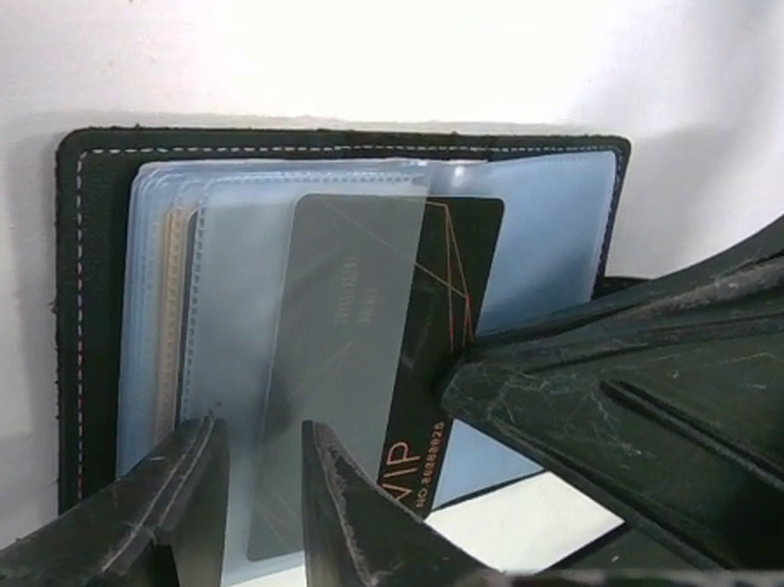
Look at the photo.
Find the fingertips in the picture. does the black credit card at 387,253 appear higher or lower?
Higher.
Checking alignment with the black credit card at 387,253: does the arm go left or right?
Right.
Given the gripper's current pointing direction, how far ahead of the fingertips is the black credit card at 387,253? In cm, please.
Roughly 3.5 centimetres.
